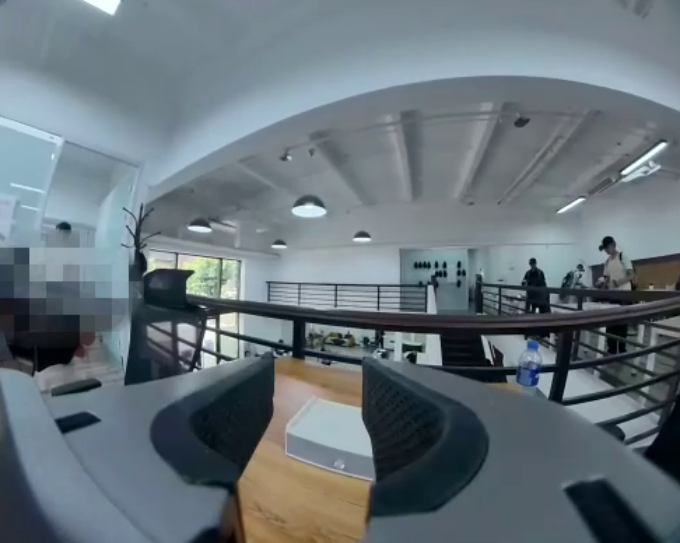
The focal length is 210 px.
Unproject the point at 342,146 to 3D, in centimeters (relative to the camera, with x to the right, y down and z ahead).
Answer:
(7.1, -238.8, 367.3)

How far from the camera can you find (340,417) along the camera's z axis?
443mm

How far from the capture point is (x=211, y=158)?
146.4cm

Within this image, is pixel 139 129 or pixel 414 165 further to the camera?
pixel 414 165

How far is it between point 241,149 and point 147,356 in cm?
151.3

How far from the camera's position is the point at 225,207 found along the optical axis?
557.1 cm

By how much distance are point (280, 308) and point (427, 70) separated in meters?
1.534

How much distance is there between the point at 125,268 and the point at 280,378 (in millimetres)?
2249

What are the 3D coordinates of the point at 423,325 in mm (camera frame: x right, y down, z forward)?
(352, 229, 869)

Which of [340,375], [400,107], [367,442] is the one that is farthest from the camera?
[400,107]

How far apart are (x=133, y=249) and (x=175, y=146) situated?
1229 mm

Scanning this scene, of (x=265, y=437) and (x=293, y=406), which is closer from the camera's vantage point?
(x=265, y=437)

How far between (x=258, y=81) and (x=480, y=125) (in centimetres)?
333.4

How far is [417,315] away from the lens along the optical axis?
90.6 cm

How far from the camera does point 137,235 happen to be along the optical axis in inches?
53.70

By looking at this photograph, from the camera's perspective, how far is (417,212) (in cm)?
595.6

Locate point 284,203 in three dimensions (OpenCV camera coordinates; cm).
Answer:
(-158.1, -195.6, 578.2)

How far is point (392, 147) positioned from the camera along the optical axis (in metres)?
3.704

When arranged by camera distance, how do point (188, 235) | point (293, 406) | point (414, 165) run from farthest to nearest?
point (188, 235) → point (414, 165) → point (293, 406)

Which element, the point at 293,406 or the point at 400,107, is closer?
the point at 293,406

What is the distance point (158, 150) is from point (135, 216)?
88.9 cm

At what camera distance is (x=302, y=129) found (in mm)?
1228

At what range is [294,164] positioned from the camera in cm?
407.8
